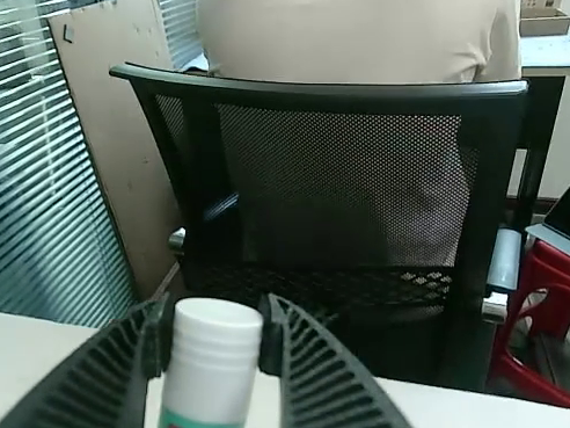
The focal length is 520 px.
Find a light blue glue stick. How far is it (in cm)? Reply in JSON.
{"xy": [209, 385], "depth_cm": 12.5}
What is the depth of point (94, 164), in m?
1.110
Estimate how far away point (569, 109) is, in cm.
197.1
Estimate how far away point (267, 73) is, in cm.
68.9
